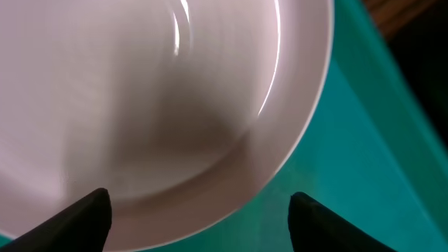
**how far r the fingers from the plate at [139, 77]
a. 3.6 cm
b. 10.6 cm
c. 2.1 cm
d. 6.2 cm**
d

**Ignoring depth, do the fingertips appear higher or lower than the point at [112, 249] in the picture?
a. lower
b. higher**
b

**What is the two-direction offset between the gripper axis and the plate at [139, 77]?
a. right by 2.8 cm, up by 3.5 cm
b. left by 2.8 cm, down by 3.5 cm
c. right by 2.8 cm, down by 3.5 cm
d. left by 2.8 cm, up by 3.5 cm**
d

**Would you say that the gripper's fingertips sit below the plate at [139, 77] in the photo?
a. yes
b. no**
a

